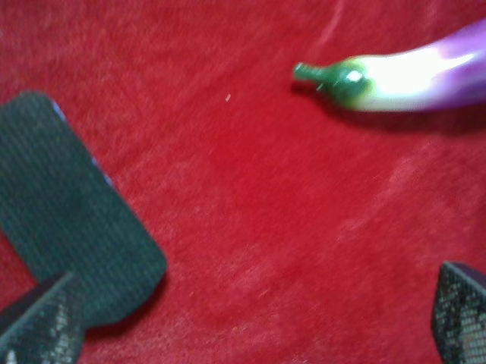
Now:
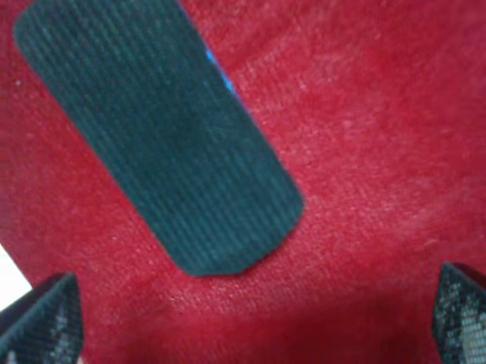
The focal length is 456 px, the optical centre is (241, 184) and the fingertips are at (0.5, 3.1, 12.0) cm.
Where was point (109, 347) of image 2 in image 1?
out of view
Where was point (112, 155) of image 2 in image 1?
[17, 230]
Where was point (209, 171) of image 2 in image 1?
[93, 237]
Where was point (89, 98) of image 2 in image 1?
[3, 189]
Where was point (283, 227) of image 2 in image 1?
[151, 278]
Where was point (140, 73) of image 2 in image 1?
[43, 171]
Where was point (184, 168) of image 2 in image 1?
[74, 236]
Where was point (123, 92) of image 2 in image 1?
[29, 184]
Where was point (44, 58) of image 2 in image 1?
out of view
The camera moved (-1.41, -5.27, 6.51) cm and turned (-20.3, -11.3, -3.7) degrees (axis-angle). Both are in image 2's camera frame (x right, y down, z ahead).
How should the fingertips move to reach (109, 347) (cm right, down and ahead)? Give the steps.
Match in image 1: out of view, so can't triangulate
Depth ≈ 21.1 cm
Right of the camera ≈ -6.0 cm
Down from the camera ≈ 7.4 cm
From the fingertips = (right, down, depth) - fingertips = (-6.0, 7.4, 21.1) - (0.5, 3.1, 12.0) = (-6.5, 4.3, 9.1) cm
Between the fingers? no
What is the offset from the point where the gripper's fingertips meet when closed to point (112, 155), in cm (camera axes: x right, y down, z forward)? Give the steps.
Match in image 1: (17, 230)
Lens distortion: small
Without the rotation = (17, 230) rotated by (20.3, 11.3, 3.7) degrees = (118, 57)
Parallax in y = 57 - 155 = -98 px
Pixels from centre = 57 - 184 = -127 px
Depth = (focal length × move down - pixels from centre × move ahead) / parallax = (456 × (-5.27) - (-127) × 6.51) / (-98) = (-2403.12 - (-826.77)) / (-98) = -1576.35 / (-98) = 16.1 cm
Right of the camera = (x - centre x) × depth / focal length = (112 - 241) × 16.1 / 456 = -4.6 cm
Down from the camera = (y - centre y) × depth / focal length = (155 - 184) × 16.1 / 456 = -1.0 cm
From the fingertips = (right, down, depth) - fingertips = (-4.6, -1.0, 16.1) - (0.5, 3.1, 12.0) = (-5.1, -4.1, 4.1) cm
Between the fingers? no
